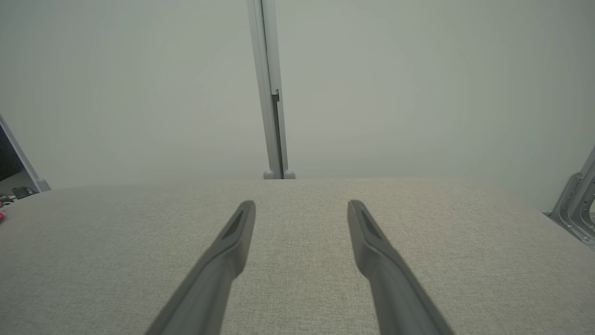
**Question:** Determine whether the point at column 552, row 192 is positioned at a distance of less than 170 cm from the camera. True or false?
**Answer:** true

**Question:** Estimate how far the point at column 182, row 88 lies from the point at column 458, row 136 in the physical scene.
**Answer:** approximately 86.5 cm

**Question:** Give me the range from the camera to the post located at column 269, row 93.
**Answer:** approximately 69.6 cm

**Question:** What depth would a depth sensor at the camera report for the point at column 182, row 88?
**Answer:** approximately 70.2 cm

